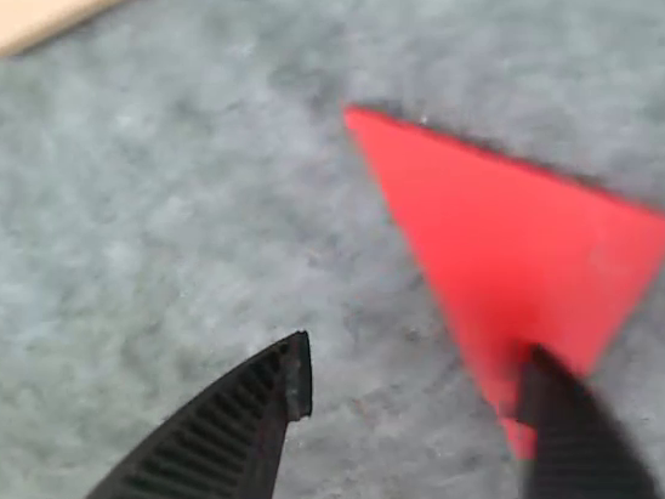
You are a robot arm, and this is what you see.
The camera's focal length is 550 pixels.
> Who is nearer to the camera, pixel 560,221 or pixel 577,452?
Pixel 577,452.
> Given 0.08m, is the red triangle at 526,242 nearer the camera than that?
No.
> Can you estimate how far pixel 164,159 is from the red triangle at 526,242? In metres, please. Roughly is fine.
0.08m.
